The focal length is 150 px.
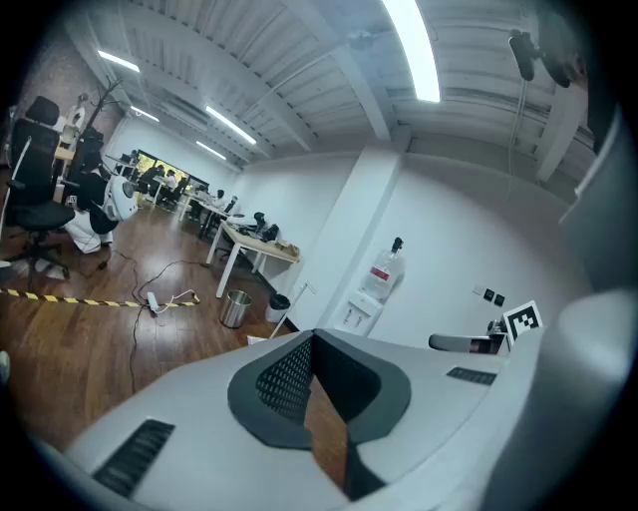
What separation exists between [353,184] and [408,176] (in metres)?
0.71

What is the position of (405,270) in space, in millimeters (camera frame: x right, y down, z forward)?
(903, 197, 1385)

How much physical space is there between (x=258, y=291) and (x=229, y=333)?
1080 millimetres

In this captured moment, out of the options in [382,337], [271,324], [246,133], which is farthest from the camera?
[246,133]

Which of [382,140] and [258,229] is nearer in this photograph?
[382,140]

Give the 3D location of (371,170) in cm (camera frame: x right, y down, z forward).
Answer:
(67.9, -99.8, 165.2)

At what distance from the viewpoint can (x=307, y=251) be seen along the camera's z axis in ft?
7.29

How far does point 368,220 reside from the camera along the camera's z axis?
1.52m

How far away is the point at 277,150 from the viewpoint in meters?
3.70

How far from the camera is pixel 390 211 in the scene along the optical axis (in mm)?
1637

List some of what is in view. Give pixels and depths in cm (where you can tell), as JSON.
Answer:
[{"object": "dustpan", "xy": [256, 339]}, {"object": "steel can", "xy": [234, 307], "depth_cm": 121.8}]

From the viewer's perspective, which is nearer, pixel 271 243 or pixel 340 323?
pixel 340 323

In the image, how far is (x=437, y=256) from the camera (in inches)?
48.69

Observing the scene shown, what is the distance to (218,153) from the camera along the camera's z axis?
4310mm

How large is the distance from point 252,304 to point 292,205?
1.85m

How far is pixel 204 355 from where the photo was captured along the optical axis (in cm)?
81.7

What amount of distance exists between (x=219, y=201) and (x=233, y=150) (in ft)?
7.35

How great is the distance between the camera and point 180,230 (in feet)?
8.90
